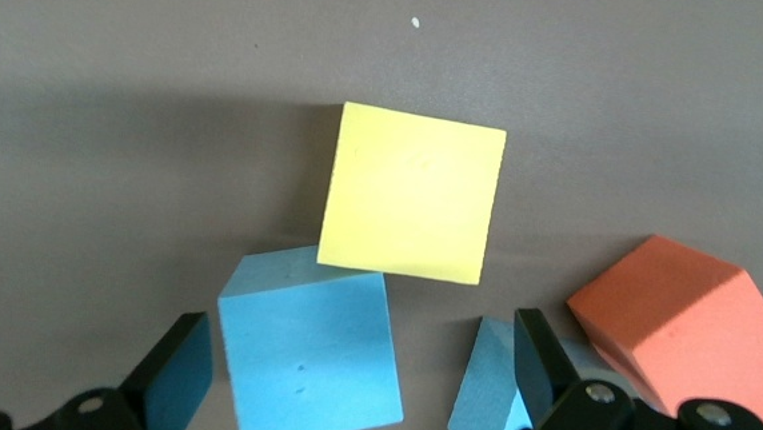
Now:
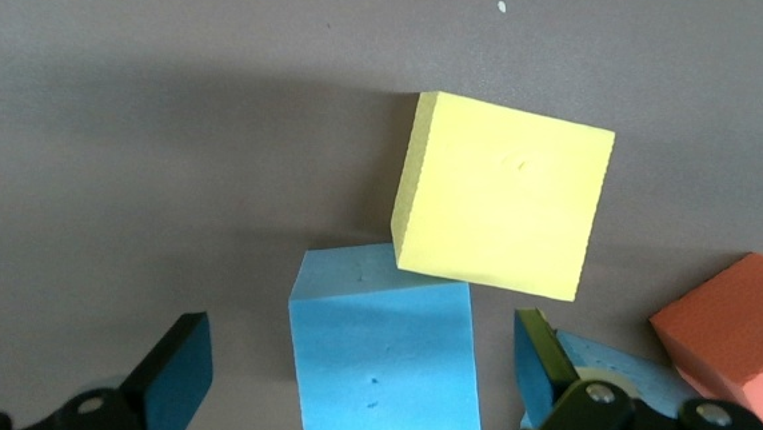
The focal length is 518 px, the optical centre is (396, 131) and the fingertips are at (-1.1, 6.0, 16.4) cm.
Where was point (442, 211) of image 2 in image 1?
[354, 209]
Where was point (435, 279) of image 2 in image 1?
[353, 271]
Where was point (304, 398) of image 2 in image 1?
[237, 388]
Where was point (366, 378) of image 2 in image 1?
[293, 366]
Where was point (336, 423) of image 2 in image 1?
[268, 410]
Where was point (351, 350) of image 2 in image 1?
[278, 341]
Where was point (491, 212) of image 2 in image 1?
[399, 208]
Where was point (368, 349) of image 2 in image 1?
[294, 339]
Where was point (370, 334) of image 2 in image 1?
[295, 325]
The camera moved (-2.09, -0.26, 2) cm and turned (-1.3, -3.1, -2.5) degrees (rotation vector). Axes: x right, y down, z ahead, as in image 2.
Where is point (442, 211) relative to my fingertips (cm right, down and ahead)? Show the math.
Same point in image 1: (354, 209)
Lens distortion: small
With the camera's turn undone = (354, 209) rotated by (1.3, 3.1, 2.5) degrees = (379, 196)
Disparity in x = 379 - 442 = -63 px
Pixels from centre = 379 - 396 = -17 px
Depth = (focal length · move right - pixels from centre · move ahead) / disparity = (518 · (-2.09) - (-17) · 2) / (-63) = (-1082.62 - (-34)) / (-63) = -1048.62 / (-63) = 16.6 cm
Right of the camera = (x - centre x) · depth / focal length = (442 - 396) · 16.6 / 518 = 1.5 cm
Down from the camera = (y - centre y) · depth / focal length = (211 - 131) · 16.6 / 518 = 2.6 cm
Offset = (right, down, depth) - fingertips = (1.5, 2.6, 16.6) - (-1.1, 6.0, 16.4) = (2.6, -3.4, 0.2) cm
Between the fingers? no
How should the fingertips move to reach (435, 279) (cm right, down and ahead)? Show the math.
Same point in image 1: (353, 271)
Lens distortion: small
With the camera's turn undone = (353, 271) rotated by (1.3, 3.1, 2.5) degrees = (376, 257)
Disparity in x = 376 - 435 = -59 px
Pixels from centre = 376 - 396 = -20 px
Depth = (focal length · move right - pixels from centre · move ahead) / disparity = (518 · (-2.09) - (-20) · 2) / (-59) = (-1082.62 - (-40)) / (-59) = -1042.62 / (-59) = 17.7 cm
Right of the camera = (x - centre x) · depth / focal length = (435 - 396) · 17.7 / 518 = 1.3 cm
Down from the camera = (y - centre y) · depth / focal length = (279 - 131) · 17.7 / 518 = 5.1 cm
Offset = (right, down, depth) - fingertips = (1.3, 5.1, 17.7) - (-1.1, 6.0, 16.4) = (2.4, -0.9, 1.3) cm
Between the fingers? maybe
